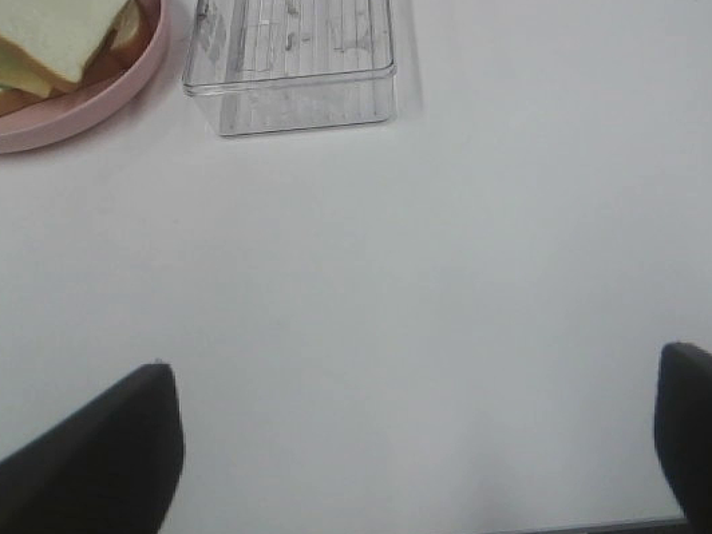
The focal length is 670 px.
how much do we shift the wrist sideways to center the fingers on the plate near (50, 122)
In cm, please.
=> 22.1 cm left.
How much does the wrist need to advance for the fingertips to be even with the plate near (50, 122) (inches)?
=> 12.9 in.
